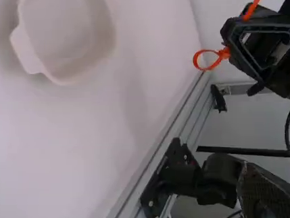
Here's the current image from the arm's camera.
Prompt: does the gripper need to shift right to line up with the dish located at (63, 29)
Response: No

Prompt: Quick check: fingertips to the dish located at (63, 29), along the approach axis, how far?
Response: Roughly 34.4cm ahead of the tips.

